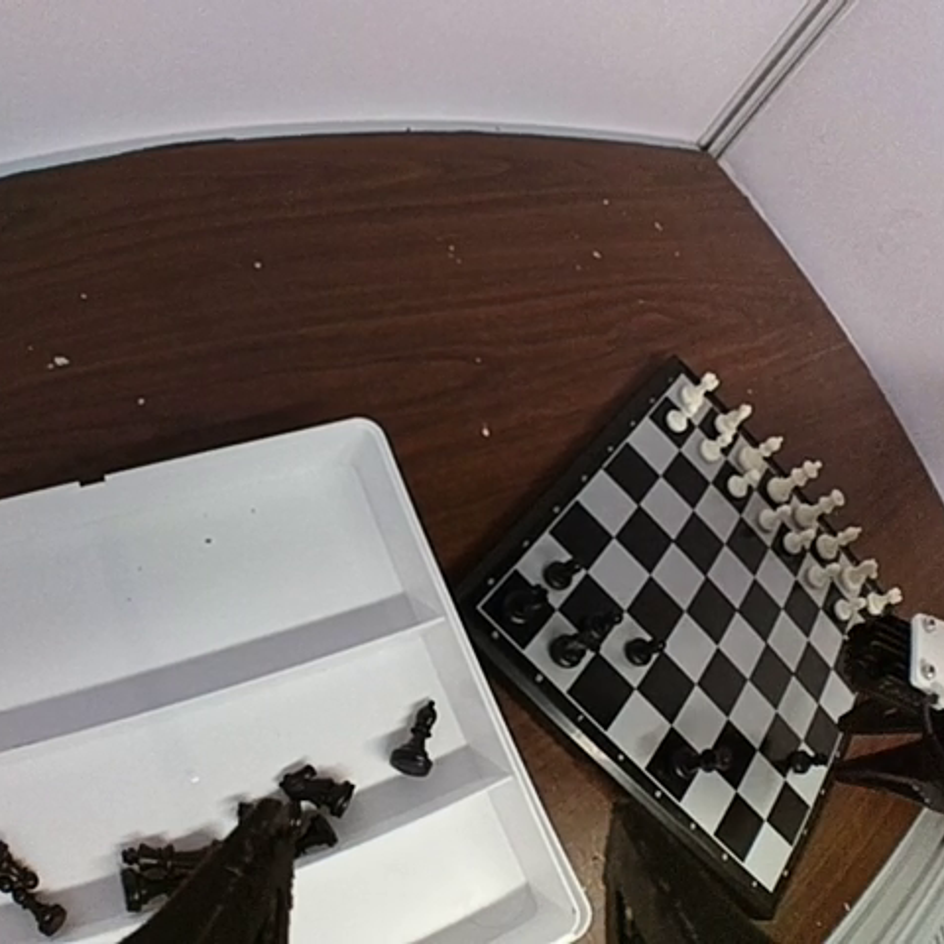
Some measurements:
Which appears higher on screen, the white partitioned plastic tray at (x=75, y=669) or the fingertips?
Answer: In the camera image, the white partitioned plastic tray at (x=75, y=669) appears higher than the fingertips.
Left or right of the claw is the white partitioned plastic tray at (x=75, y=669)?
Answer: Left!
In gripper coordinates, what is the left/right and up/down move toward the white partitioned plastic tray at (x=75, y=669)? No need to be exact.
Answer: To line the gripper up with the white partitioned plastic tray at (x=75, y=669) in its own frame, it should move 17 centimeters left and 9 centimeters down.
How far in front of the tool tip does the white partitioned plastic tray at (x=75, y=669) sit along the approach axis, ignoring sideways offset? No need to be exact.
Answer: 14 centimeters along the approach axis.
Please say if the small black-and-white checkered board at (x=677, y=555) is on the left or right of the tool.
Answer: Hmm, right.
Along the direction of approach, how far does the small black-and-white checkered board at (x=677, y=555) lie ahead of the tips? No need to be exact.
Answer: It's 28 centimeters.
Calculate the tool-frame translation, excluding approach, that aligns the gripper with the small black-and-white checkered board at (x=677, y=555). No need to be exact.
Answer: Move the gripper 14 centimeters right and 11 centimeters down.
